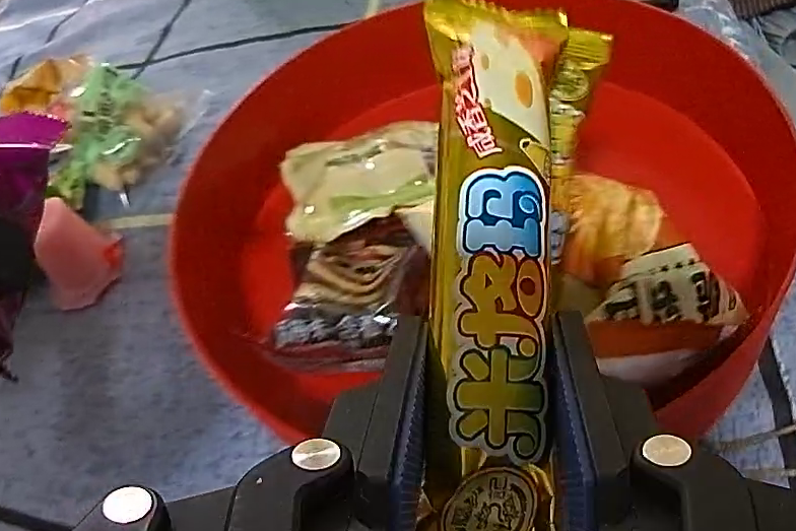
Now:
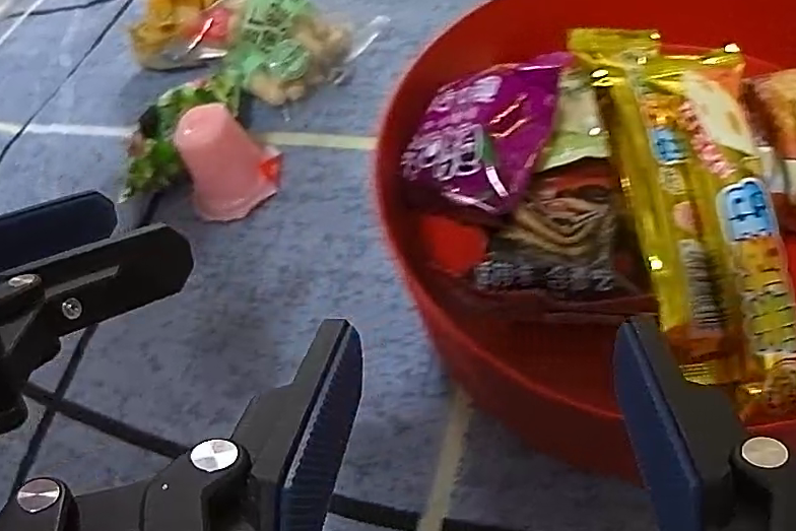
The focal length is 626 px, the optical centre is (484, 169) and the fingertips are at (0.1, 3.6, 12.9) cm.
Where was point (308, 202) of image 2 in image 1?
[148, 281]
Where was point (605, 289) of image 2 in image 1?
[395, 332]
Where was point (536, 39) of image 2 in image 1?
[347, 90]
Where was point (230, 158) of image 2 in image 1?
[75, 248]
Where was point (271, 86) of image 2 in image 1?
[110, 173]
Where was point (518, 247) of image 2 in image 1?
[312, 302]
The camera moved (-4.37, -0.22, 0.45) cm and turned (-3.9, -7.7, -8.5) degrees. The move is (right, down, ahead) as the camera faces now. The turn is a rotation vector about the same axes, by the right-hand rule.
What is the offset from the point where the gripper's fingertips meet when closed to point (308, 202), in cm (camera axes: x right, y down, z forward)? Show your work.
In image 1: (148, 281)
Lens distortion: too large to triangulate
Depth by eye ≈ 26.2 cm
Right of the camera ≈ -7.6 cm
Down from the camera ≈ 1.4 cm
Offset = (right, down, depth) − fingertips = (-7.6, 1.4, 26.2) − (0.1, 3.6, 12.9) = (-7.7, -2.2, 13.3) cm
Between the fingers? no
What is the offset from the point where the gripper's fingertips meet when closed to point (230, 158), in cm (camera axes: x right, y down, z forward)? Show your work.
In image 1: (75, 248)
Lens distortion: too large to triangulate
Depth by eye ≈ 25.2 cm
Right of the camera ≈ -10.9 cm
Down from the camera ≈ -0.5 cm
Offset = (right, down, depth) − fingertips = (-10.9, -0.5, 25.2) − (0.1, 3.6, 12.9) = (-11.0, -4.1, 12.3) cm
Between the fingers? no
